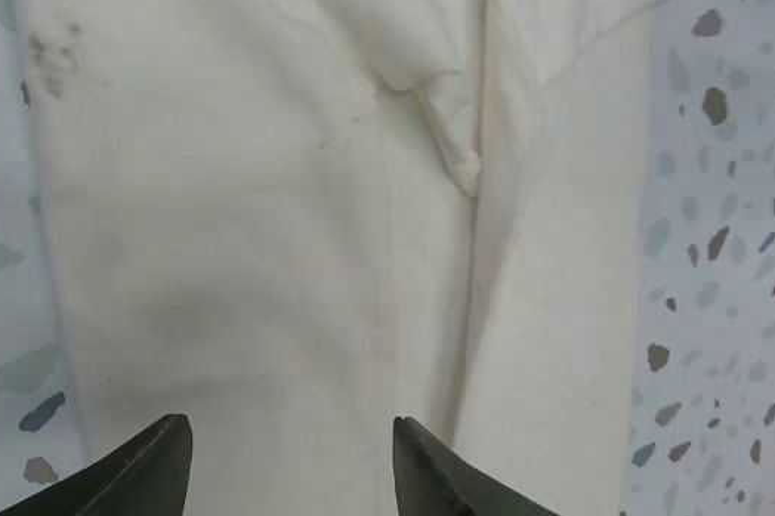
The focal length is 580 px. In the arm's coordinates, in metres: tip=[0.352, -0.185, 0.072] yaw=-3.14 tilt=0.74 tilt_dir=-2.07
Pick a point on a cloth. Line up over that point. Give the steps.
Cloth: at (261, 145)
Spot straight below the gripper: (226, 367)
Offset right in the image ≈ 0.013 m
Offset up in the image ≈ 0.075 m
Image right, in the arm's axes = (cos(yaw), sin(yaw)) = (cos(-3.14), sin(-3.14)) = (-1.000, -0.002)
Image up, in the arm's axes = (-sin(yaw), cos(yaw)) = (0.002, -1.000)
Move = offset right × image right + offset up × image up = 0.013 × (-1.000, -0.002) + 0.075 × (0.002, -1.000) = (-0.013, -0.075) m
Target = tip + move = (0.352, -0.185) + (-0.013, -0.075) = (0.339, -0.260) m
Length of the move = √((-0.013)² + (-0.075)²) = 0.076 m
Already lined up (within 0.02 m)? 0.076 ≥ 0.02, so no
